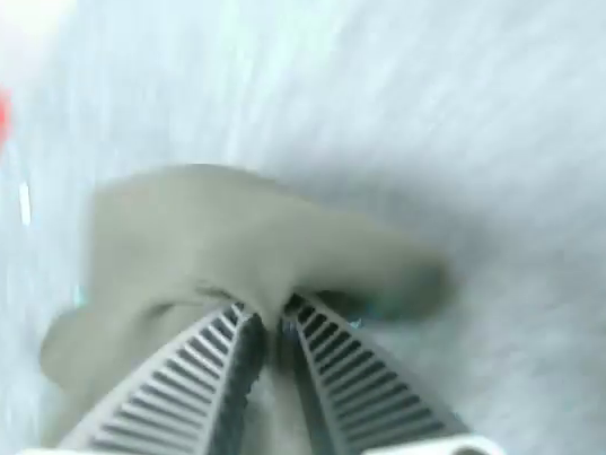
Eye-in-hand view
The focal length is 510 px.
Question: Do you think the surface at (x=360, y=431) or the surface at (x=105, y=16) is closer to the camera?
Answer: The surface at (x=360, y=431)

Question: Which has the larger distance to the camera, the surface at (x=436, y=429) or the surface at (x=119, y=55)?
Answer: The surface at (x=119, y=55)

Question: Report the depth value at the surface at (x=380, y=443). I need it in centimetres.
Answer: 8.3 centimeters

Question: Identify whichever of the surface at (x=334, y=420) and the surface at (x=94, y=37) lies farther from the camera.
Answer: The surface at (x=94, y=37)

Question: What is the Euclidean distance between the surface at (x=119, y=55) and the surface at (x=334, y=420), in centimetres?
Answer: 27.2 centimeters

